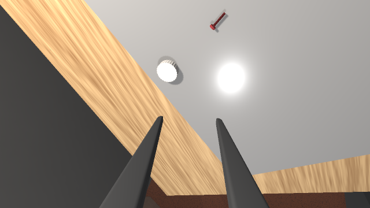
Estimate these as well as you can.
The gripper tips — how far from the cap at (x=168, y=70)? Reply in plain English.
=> 24.6 centimeters away.
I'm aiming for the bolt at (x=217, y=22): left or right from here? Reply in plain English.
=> From what I can see, right.
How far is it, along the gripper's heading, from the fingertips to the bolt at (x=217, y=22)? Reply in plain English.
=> Looks like 21.6 centimeters.
